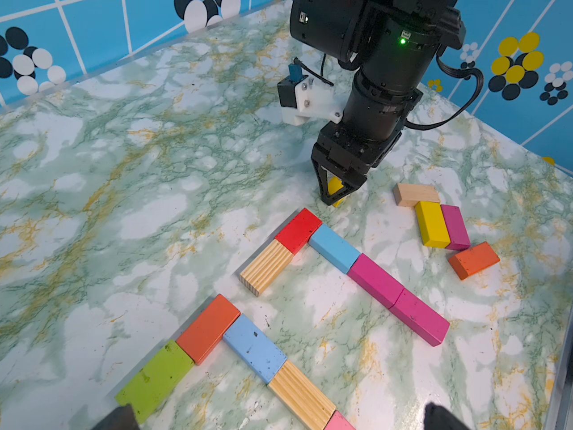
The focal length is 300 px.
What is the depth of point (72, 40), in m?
0.436
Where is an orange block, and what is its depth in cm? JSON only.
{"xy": [204, 334], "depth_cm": 28.8}
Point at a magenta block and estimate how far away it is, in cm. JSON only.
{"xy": [373, 278], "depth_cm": 34.7}
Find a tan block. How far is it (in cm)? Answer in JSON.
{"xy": [308, 403], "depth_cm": 27.4}
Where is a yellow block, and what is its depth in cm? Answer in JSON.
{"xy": [430, 215], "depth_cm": 40.8}
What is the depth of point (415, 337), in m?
0.337
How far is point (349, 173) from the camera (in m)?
0.337
